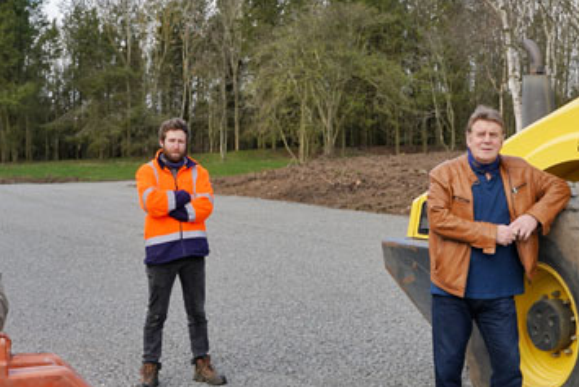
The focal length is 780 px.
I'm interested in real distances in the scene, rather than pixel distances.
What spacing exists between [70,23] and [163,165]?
1903 inches

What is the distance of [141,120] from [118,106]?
194 cm

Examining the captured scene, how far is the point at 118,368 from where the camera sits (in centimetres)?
530

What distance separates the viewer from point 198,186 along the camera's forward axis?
17.3 feet

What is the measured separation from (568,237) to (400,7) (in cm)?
4784

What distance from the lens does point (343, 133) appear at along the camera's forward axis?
154 ft

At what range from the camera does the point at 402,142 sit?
5603 centimetres

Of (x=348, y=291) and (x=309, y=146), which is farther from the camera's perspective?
(x=309, y=146)

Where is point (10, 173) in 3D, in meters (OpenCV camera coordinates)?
(-12.38, -0.86, 33.81)

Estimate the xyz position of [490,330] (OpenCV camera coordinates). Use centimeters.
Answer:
(92, 63, 371)

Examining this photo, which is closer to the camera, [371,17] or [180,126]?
[180,126]

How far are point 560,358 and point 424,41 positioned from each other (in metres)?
44.4

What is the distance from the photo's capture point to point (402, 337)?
6135 mm

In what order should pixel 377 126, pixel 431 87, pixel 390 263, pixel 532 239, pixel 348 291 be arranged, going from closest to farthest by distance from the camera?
pixel 532 239
pixel 390 263
pixel 348 291
pixel 431 87
pixel 377 126

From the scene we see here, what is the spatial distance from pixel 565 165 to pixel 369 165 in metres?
17.6

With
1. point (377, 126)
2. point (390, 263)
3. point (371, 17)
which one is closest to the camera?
point (390, 263)

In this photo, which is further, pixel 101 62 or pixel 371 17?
pixel 101 62

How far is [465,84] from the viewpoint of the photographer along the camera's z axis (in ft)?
152

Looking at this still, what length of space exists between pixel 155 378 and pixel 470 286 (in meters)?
2.22

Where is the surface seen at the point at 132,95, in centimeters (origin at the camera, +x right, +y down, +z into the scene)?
(-991, -620, 4864)

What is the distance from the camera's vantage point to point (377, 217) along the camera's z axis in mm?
14401

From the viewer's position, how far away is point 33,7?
51.3m

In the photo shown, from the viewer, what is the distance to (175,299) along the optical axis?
7.72 metres
